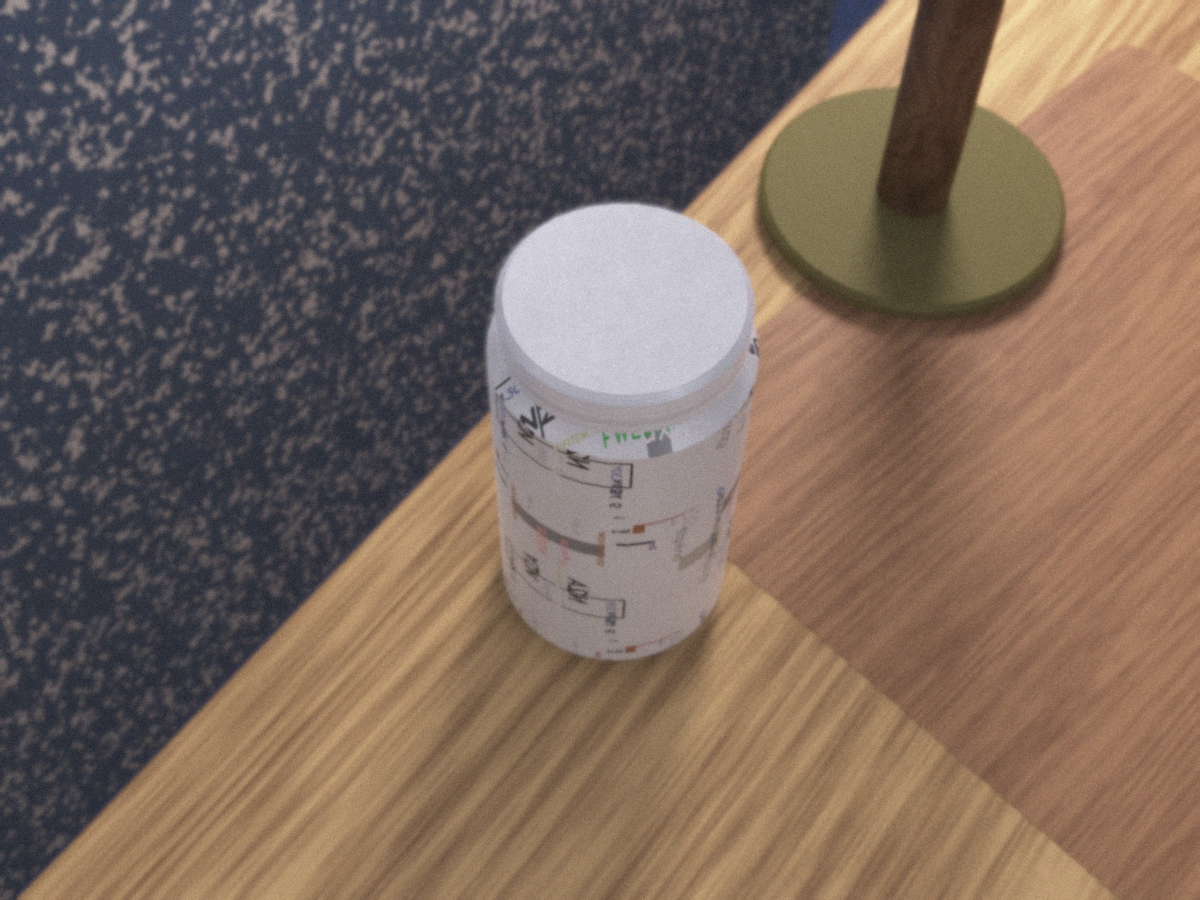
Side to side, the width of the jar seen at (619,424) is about 6cm.
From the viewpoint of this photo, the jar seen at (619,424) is 37cm away.
